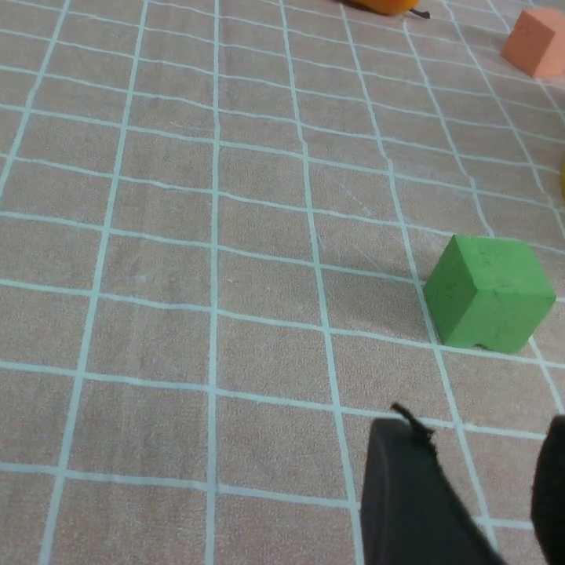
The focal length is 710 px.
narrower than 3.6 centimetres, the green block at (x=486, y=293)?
no
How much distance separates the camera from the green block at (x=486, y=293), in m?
The distance between the lens and the green block at (x=486, y=293) is 0.279 metres.
